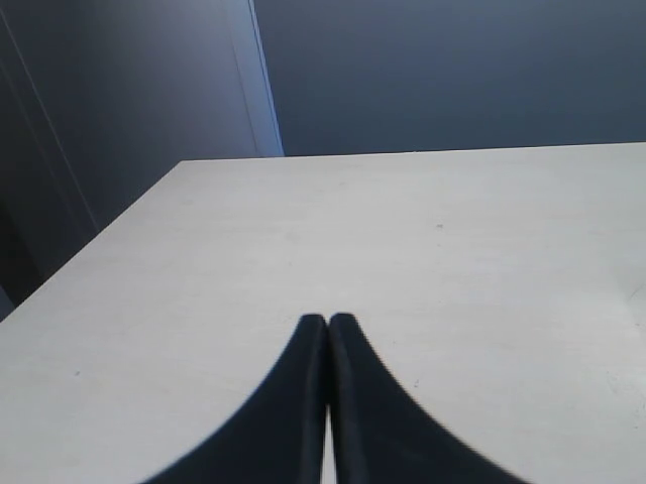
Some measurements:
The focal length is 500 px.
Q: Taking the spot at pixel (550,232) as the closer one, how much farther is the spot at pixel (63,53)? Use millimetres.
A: about 583 millimetres
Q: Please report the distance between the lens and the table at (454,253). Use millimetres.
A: about 488 millimetres
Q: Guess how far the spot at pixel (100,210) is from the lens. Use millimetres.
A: about 1305 millimetres
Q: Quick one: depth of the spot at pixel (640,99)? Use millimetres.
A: about 863 millimetres
